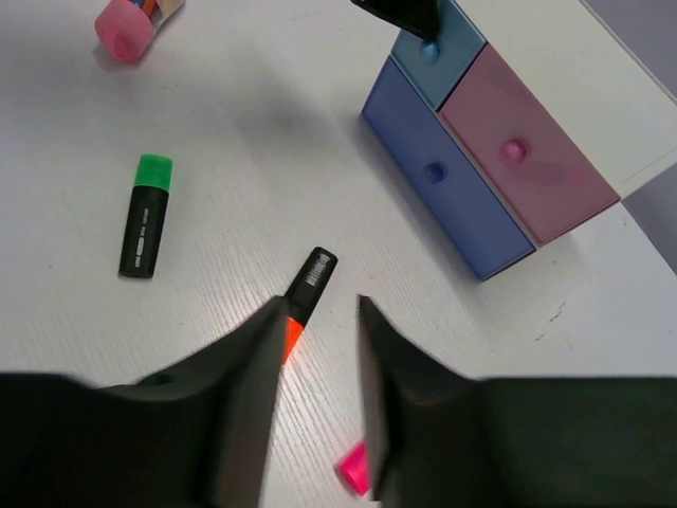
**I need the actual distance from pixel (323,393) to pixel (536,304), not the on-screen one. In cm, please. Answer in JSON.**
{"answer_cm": 24.9}

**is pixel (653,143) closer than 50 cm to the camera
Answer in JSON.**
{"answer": true}

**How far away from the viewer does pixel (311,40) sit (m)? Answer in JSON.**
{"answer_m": 0.489}

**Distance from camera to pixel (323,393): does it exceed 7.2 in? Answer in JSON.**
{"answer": true}

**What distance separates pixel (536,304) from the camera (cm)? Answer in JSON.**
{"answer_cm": 42.7}

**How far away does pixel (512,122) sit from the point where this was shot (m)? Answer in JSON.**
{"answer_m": 0.322}

